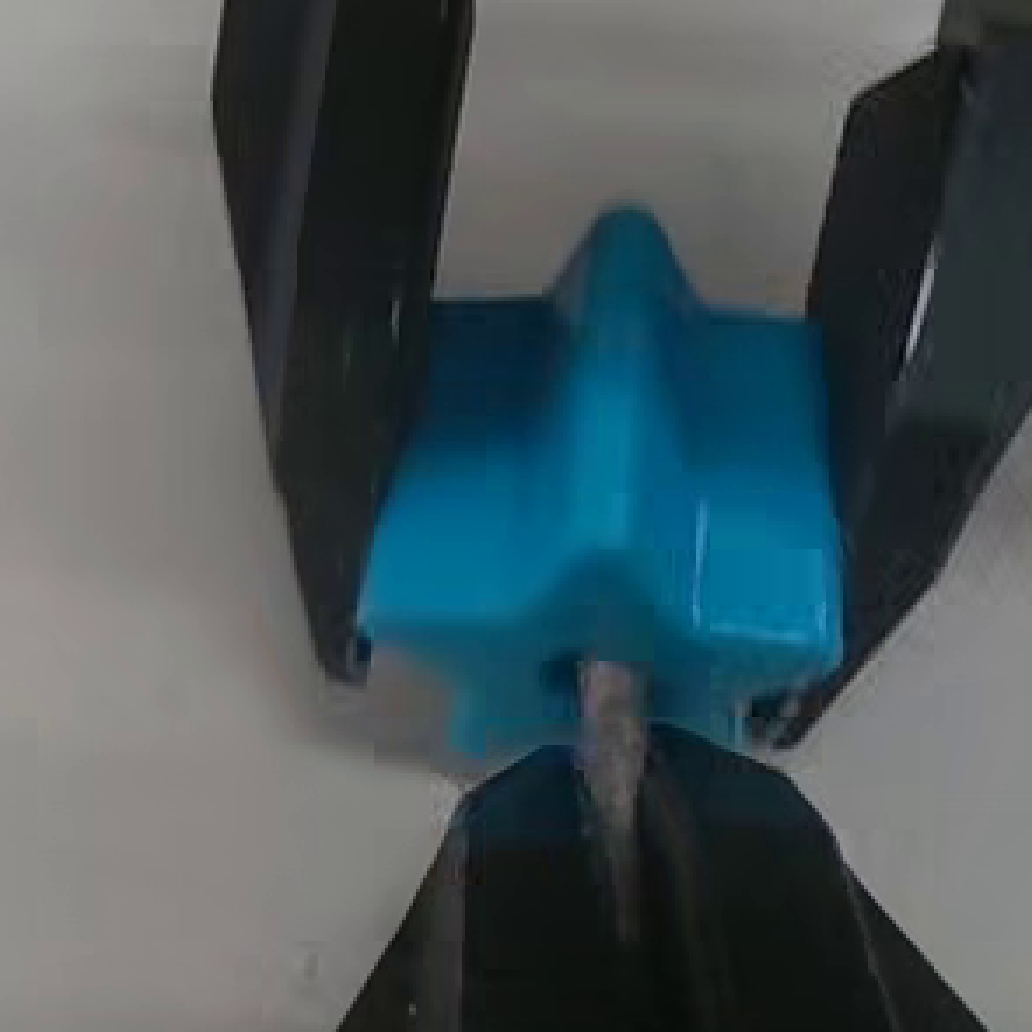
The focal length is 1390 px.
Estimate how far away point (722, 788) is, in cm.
8.3
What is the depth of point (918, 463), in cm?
9.3
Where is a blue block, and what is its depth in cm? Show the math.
Pixel: (603, 536)
Edges: (390, 491), (840, 467)
Size in the image = √((840 − 390)² + (491 − 467)²) = 451 px
Physical size ≈ 3.1 cm
Depth = focal length × physical size ÷ size in the image = 1390 × 3.1 ÷ 451 = 9.6 cm
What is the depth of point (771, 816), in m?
0.080
